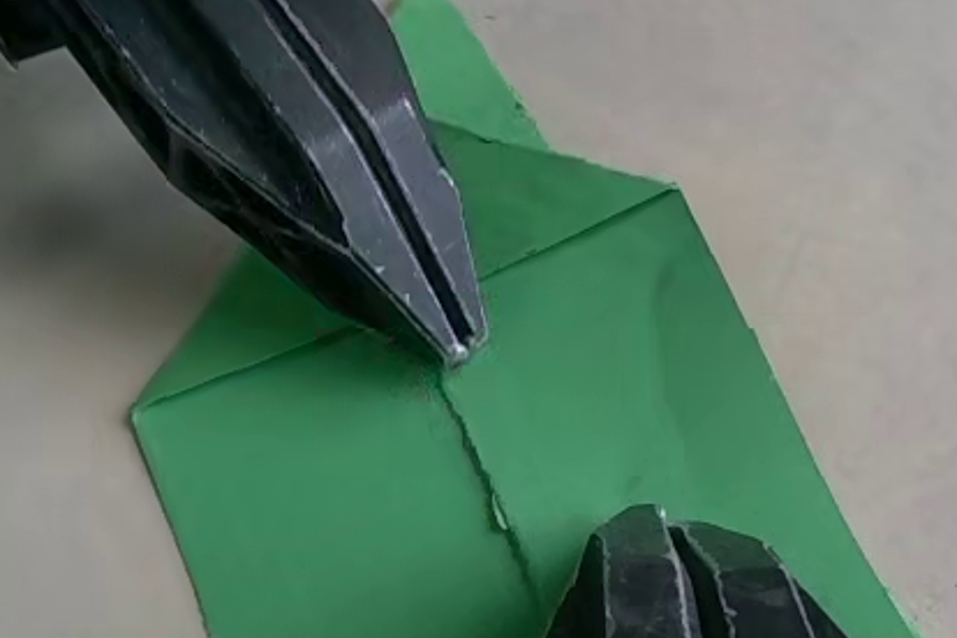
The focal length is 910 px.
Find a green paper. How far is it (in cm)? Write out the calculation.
Position in the image: (382, 518)
Opposite edges: (187, 563), (740, 321)
Size in pixels = sqrt((740 - 187)^2 + (563 - 321)^2) = 604 px
Physical size ≈ 7.5 cm
Depth = focal length * physical size / size in pixels = 910 * 7.5 / 604 = 11.3 cm
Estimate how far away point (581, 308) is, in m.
0.122
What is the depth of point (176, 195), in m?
0.133
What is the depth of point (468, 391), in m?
0.117
